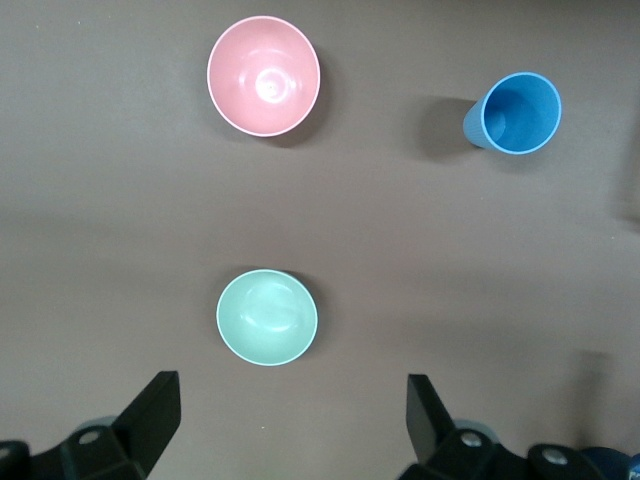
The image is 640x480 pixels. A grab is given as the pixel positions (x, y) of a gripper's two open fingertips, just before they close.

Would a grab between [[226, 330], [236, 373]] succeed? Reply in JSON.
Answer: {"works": false, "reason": "finger_hits_object"}

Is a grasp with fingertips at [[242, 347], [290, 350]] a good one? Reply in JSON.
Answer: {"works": false, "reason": "too_narrow"}

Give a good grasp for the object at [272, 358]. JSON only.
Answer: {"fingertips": [[268, 325], [276, 367]]}

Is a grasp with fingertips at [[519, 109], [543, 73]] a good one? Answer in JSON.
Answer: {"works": true}

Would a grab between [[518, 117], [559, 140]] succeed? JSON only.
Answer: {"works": true}

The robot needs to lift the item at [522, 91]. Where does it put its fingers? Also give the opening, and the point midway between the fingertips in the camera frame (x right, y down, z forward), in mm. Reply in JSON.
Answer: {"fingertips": [[492, 157], [500, 75]], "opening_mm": 90, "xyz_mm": [197, -141, 436]}

